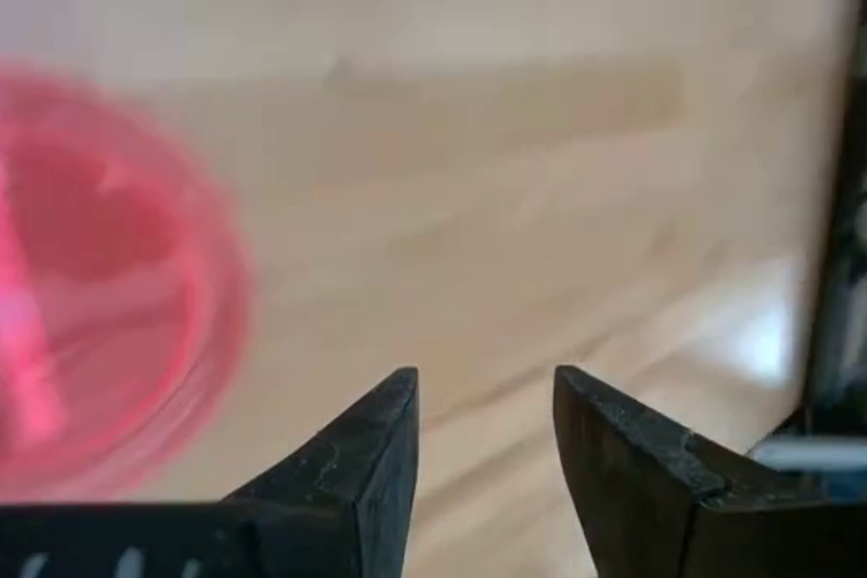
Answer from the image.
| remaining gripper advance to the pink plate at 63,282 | 8 cm. |
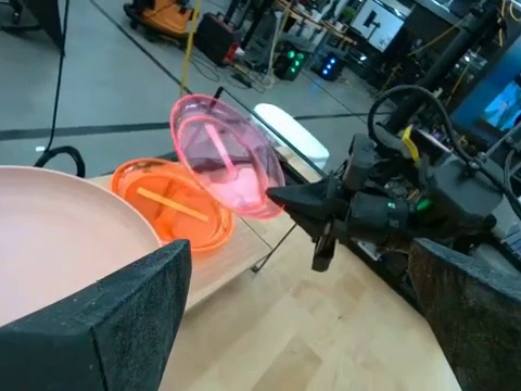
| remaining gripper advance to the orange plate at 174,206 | 31 cm. |
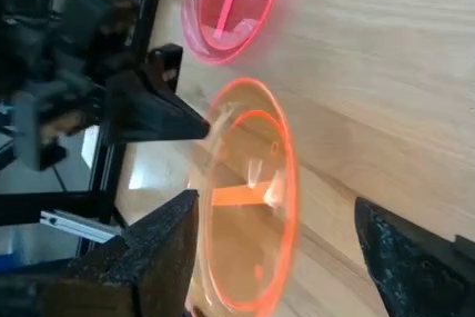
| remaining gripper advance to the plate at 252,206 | 20 cm. |
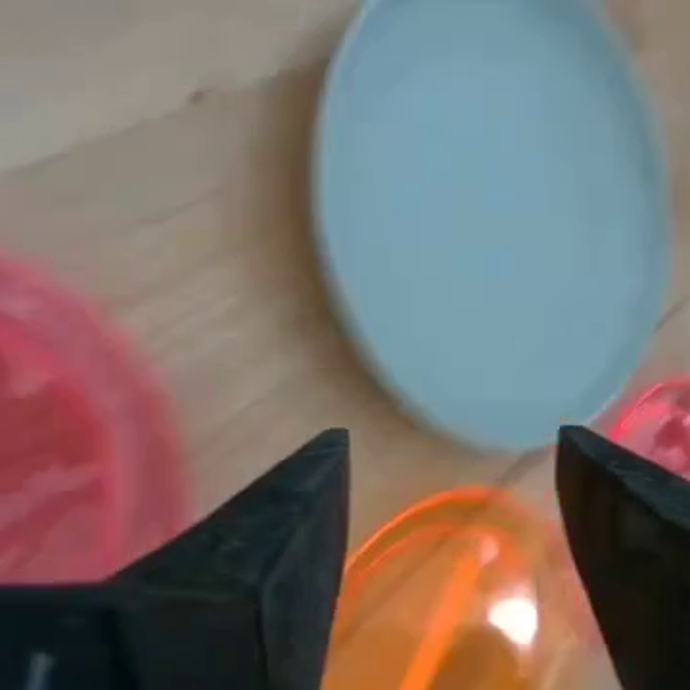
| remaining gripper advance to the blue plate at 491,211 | 17 cm. |
